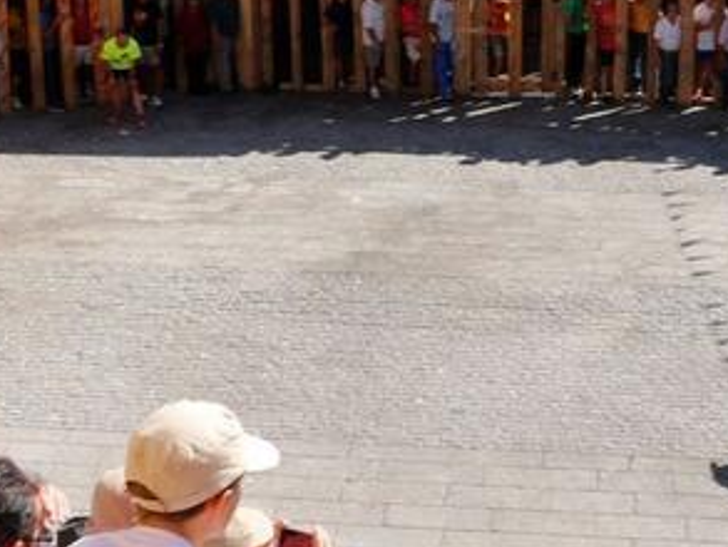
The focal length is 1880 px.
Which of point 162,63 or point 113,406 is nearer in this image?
point 113,406

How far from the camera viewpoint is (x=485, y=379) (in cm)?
1359

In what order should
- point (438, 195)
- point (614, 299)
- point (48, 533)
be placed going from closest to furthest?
point (48, 533) → point (614, 299) → point (438, 195)

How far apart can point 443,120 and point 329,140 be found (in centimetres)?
146

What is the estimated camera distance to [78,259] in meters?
16.3

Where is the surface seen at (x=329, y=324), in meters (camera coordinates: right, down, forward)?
(-0.26, 0.39, 14.67)

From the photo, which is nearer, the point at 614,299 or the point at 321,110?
the point at 614,299

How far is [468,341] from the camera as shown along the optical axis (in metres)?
14.3

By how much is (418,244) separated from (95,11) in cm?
709

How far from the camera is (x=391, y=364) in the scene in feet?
45.5

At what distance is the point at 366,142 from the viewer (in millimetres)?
19953

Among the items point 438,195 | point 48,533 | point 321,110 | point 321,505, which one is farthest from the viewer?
point 321,110

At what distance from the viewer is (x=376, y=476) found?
1209cm

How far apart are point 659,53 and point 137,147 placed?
6029mm

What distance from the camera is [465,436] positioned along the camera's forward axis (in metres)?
12.7

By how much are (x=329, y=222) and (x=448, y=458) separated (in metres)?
5.20

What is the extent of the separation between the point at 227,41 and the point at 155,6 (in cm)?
92

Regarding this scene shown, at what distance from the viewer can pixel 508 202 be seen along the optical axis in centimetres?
1770

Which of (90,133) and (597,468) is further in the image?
(90,133)

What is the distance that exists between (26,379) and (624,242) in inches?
218

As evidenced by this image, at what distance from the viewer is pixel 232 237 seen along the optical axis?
16.8 m

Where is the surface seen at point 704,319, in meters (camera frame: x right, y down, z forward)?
(2.67, 0.37, 14.63)

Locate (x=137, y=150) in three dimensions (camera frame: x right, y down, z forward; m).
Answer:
(-2.33, -1.28, 19.91)
